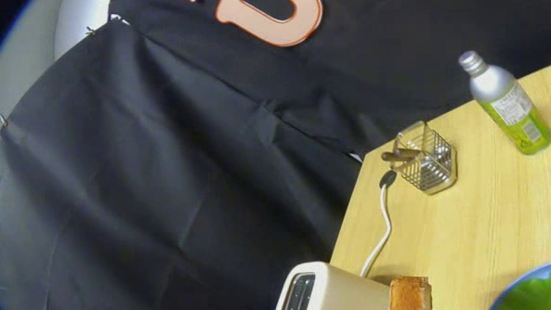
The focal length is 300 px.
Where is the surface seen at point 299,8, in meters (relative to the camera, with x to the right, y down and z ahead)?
(0.019, -0.420, 0.698)

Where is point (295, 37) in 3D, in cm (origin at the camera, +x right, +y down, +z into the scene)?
(2.4, -37.2, 80.5)

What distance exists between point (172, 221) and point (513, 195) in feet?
3.16

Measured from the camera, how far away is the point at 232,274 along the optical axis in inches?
36.51

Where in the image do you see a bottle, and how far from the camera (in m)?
[511,104], 0.288 m

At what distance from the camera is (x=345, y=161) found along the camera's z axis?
3.607 feet

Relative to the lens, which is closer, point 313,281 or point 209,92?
point 313,281

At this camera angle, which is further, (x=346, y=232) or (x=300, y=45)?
(x=300, y=45)

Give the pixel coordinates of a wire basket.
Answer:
(427, 157)

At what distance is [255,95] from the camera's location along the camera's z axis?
3.631 ft

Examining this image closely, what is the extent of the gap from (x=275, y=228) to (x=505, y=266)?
81.0cm

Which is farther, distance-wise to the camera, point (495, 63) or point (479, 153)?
point (495, 63)

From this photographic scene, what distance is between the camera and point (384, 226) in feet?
1.84

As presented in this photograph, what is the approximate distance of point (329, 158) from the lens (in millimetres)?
1101

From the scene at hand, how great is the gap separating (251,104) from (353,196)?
572 millimetres

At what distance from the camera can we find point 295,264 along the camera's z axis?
974 mm

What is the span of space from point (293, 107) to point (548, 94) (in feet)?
2.71

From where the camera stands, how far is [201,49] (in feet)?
3.42

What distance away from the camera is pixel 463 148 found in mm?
482
